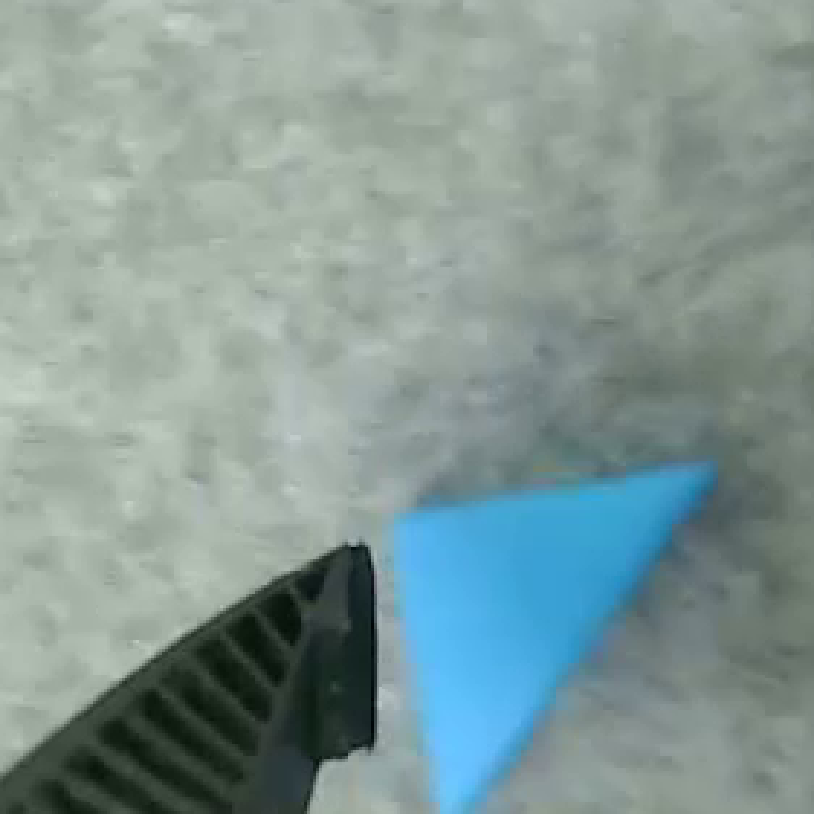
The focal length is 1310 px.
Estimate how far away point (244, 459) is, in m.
0.154
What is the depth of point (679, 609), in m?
0.140
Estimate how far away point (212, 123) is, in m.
0.157
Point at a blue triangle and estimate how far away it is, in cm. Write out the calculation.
Location: (522, 589)
Edges: (397, 521), (583, 654)
Apparent span = √((583 - 397)² + (654 - 521)²) = 229 px
Actual span ≈ 2.3 cm
Distance from the camera = focal length · actual span / apparent span = 1310 · 2.3 / 229 = 13.2 cm
